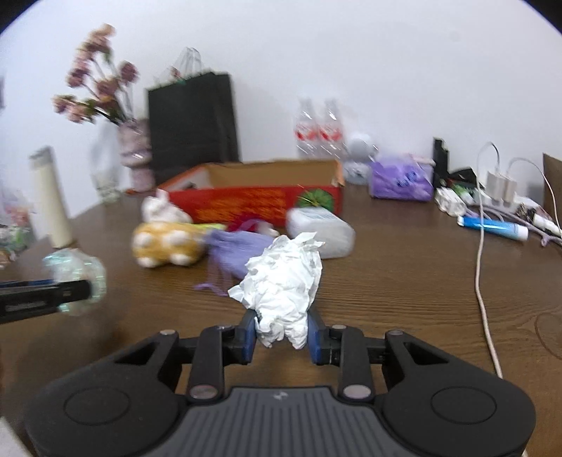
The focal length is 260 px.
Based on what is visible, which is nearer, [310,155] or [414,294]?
[414,294]

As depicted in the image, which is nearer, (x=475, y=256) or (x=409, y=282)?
(x=409, y=282)

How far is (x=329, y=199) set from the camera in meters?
0.380

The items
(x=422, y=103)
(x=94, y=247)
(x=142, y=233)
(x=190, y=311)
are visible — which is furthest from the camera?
(x=422, y=103)

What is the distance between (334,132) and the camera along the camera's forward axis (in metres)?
0.603

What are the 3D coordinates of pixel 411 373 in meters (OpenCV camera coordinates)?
(0.036, 0.034, 0.061)

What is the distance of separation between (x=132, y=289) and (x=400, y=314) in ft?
1.025

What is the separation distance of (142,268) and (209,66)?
0.651m

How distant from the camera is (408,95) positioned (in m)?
0.551

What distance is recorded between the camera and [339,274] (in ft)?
0.984

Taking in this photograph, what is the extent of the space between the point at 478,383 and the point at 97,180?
902 millimetres

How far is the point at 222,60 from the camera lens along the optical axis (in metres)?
0.605

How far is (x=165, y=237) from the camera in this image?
0.313 meters

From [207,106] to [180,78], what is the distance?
13.6 cm

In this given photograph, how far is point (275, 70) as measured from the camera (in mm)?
599

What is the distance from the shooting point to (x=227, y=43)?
0.573 metres

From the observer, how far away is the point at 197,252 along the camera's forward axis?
32.9 cm

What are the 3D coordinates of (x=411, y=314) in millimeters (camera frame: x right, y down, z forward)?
(129, 61, 232)

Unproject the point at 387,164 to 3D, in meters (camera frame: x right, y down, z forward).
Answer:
(0.239, -0.199, 0.530)

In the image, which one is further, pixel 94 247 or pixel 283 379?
pixel 94 247

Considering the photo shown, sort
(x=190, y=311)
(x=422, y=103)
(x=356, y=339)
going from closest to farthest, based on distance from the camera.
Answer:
(x=356, y=339) < (x=190, y=311) < (x=422, y=103)

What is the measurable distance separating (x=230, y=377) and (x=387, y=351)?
0.144 meters

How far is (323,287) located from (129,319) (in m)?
0.218
